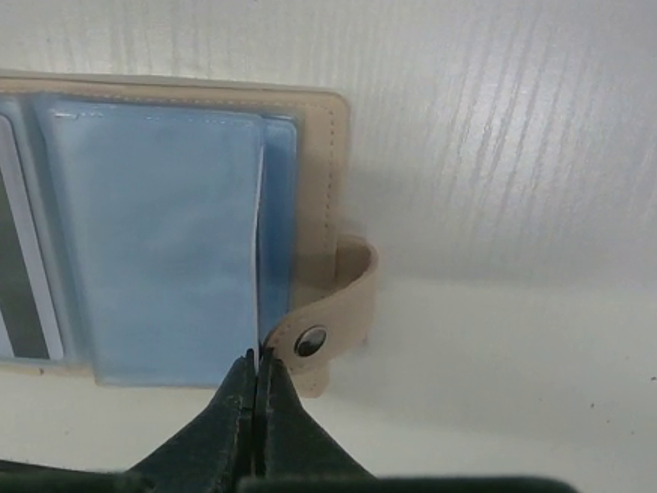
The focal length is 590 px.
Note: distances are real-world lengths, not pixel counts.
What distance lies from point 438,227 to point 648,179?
5.5cm

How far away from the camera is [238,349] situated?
0.189 metres

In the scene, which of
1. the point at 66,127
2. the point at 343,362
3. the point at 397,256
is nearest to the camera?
the point at 66,127

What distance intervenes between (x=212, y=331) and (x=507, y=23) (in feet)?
0.391

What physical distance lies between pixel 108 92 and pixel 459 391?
0.472 ft

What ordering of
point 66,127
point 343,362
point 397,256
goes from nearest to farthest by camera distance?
point 66,127
point 397,256
point 343,362

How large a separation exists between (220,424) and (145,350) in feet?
0.340

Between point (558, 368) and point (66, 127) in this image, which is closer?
point (66, 127)

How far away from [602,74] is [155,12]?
0.360ft

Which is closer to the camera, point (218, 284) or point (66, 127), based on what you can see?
point (66, 127)

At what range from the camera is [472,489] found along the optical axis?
0.033 m

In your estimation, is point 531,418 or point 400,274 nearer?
point 400,274

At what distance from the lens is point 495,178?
0.537 ft

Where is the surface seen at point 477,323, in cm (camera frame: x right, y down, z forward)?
(4.6, 2.4, 18.7)

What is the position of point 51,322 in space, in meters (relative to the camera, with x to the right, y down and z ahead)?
(-0.091, 0.025, 0.187)

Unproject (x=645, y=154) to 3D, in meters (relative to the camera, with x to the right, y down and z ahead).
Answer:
(0.081, -0.023, 0.159)

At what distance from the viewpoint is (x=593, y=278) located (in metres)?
0.177

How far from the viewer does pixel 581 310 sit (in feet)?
0.598

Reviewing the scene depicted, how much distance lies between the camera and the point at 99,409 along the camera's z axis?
215mm

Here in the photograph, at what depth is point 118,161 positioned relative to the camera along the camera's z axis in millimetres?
160

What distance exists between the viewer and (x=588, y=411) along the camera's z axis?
7.93 inches

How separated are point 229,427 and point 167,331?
99mm

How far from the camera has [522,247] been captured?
0.173m
